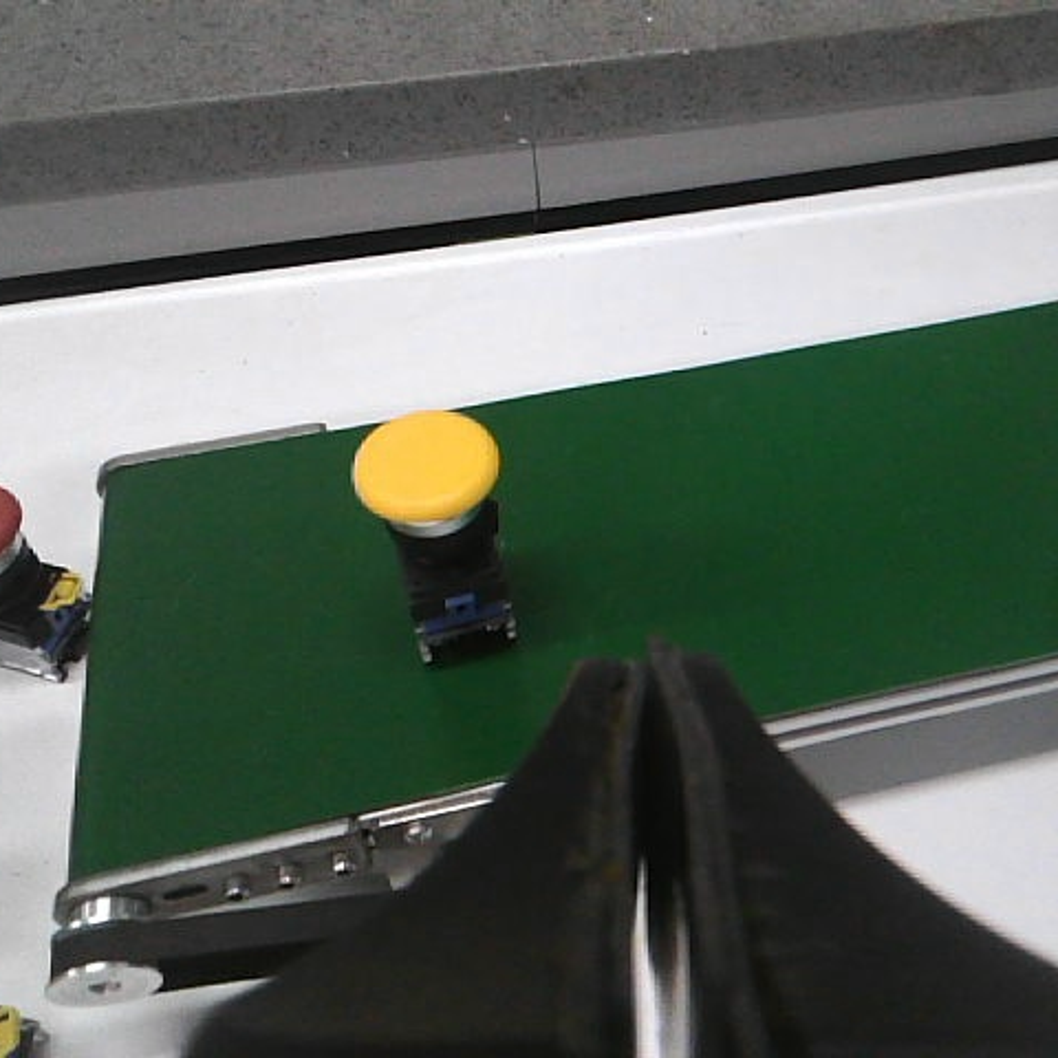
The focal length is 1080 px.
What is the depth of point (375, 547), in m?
0.359
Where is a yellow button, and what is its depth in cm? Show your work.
Location: (428, 463)
Opposite edges: (353, 466), (499, 466)
Apparent size = 499 - 353 = 146 px
True size ≈ 3.7 cm
Depth = focal length · true size / apparent size = 1080 · 3.7 / 146 = 27.4 cm
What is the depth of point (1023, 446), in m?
0.383
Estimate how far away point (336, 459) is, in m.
0.383
